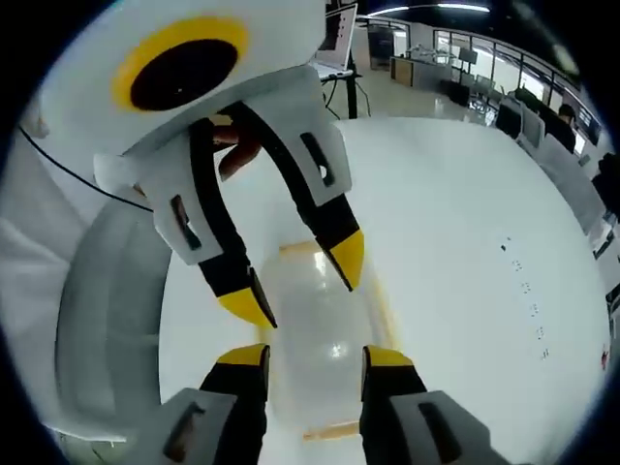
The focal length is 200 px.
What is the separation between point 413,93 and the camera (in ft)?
8.432

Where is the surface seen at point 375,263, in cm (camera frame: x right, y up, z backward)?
(8.5, -2.2, -26.0)

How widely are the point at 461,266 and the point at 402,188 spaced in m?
0.172

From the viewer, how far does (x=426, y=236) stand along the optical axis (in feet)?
0.885

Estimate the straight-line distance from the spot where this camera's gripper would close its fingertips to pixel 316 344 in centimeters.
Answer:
10.5

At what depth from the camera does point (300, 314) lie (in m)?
0.239

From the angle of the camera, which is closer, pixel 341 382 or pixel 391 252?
pixel 341 382

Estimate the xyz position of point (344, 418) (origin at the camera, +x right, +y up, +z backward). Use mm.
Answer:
(36, -187, -162)

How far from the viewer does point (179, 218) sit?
8.0cm

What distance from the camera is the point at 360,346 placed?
8.15 inches

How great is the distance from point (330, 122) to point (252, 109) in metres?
0.035

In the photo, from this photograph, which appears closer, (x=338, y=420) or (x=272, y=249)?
(x=338, y=420)

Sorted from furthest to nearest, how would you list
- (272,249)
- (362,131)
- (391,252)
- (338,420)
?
(362,131)
(272,249)
(391,252)
(338,420)

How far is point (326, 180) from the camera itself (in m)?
0.092

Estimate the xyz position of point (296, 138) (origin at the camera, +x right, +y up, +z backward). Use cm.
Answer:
(-0.6, 4.6, -7.7)

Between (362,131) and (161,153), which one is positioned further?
(362,131)

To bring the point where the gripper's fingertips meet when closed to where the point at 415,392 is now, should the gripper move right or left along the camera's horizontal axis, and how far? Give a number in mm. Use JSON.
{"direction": "right", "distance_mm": 30}

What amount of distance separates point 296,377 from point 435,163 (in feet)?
1.541

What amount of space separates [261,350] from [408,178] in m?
0.374

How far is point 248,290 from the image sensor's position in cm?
10.4

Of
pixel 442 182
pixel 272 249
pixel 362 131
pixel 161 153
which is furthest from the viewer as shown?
pixel 362 131

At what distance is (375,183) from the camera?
34.4 centimetres

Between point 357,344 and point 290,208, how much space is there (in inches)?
9.16

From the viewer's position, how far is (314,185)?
0.089 meters

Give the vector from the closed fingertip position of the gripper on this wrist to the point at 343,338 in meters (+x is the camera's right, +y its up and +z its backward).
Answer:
(0.025, -0.049, -0.087)

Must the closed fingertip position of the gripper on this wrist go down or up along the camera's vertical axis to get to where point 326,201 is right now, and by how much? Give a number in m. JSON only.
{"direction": "up", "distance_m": 0.077}

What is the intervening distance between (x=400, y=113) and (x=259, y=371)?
9.383ft
